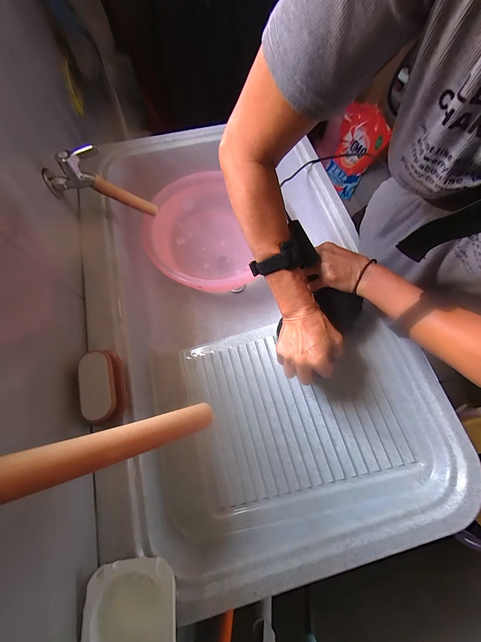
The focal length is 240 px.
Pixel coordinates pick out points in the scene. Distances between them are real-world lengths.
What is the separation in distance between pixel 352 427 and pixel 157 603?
36.1 centimetres

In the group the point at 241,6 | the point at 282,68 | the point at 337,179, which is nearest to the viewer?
the point at 282,68

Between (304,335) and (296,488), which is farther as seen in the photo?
(296,488)

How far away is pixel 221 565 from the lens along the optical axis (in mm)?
325

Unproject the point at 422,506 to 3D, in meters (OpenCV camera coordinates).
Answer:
(0.258, 0.266, 0.356)

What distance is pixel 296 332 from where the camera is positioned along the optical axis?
0.348m

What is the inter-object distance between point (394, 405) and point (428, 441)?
0.227 ft

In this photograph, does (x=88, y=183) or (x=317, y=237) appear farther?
(x=317, y=237)

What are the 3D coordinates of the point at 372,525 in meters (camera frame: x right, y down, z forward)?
(0.184, 0.289, 0.347)

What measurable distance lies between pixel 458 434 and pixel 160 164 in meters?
0.844

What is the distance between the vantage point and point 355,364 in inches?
18.03

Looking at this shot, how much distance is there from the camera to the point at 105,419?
322 mm

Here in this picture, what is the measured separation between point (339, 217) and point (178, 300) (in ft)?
1.420

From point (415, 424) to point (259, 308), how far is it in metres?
0.401

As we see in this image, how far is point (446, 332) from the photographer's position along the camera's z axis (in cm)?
28.4

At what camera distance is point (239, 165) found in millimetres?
269

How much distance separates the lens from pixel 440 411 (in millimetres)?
399

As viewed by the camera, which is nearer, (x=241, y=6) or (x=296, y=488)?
(x=296, y=488)

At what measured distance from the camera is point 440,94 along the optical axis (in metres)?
0.172

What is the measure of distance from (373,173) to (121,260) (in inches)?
66.65

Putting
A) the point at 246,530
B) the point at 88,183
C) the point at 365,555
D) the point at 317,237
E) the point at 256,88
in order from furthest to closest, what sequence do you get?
the point at 317,237 → the point at 88,183 → the point at 246,530 → the point at 365,555 → the point at 256,88

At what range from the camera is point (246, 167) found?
0.872 ft

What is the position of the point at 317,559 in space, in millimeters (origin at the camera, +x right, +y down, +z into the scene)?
(101, 315, 322)
